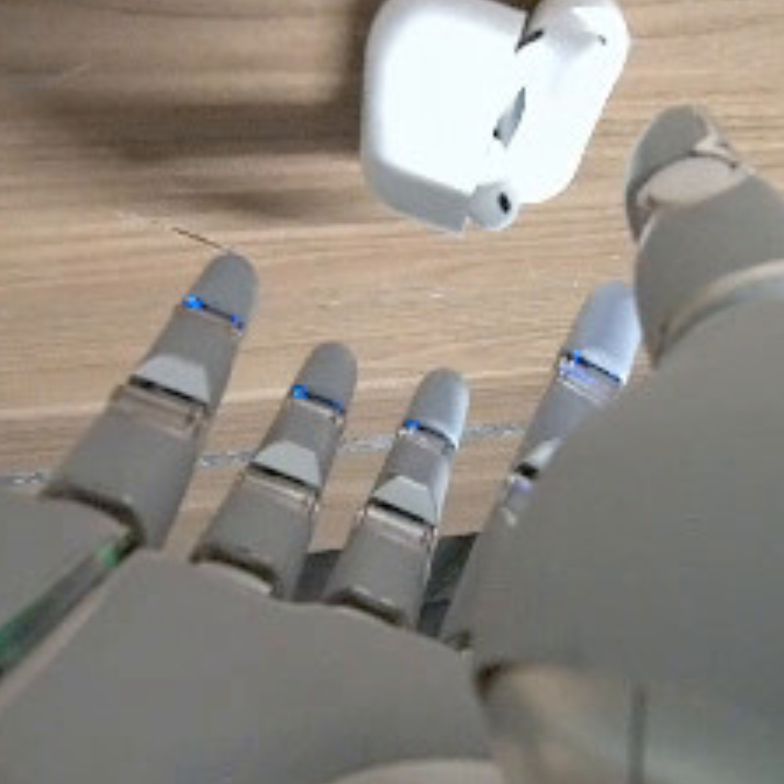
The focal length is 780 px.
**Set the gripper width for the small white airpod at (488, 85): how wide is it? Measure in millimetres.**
53

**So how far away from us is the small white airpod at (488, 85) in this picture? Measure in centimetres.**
16.6

